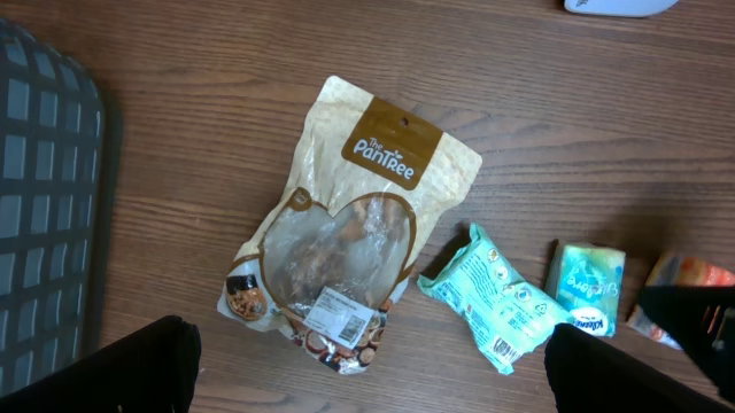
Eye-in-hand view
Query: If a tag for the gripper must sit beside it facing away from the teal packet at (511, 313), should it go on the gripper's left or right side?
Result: Left.
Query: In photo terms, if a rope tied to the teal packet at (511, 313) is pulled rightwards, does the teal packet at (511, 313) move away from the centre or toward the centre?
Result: Away from the centre.
